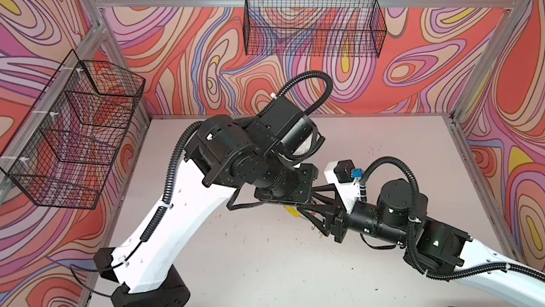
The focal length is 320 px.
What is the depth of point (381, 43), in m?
0.844
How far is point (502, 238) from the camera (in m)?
0.950
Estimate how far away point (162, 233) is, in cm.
39.0
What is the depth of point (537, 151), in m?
0.877
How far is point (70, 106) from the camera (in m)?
0.792
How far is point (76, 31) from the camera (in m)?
0.874
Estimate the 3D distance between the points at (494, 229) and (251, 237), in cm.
71.5
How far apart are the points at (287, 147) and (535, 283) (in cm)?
39.6
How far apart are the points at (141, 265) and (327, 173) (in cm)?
31.9
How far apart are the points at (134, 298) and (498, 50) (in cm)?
119.0
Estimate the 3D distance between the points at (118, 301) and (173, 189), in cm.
15.0
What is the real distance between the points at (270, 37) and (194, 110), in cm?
42.7
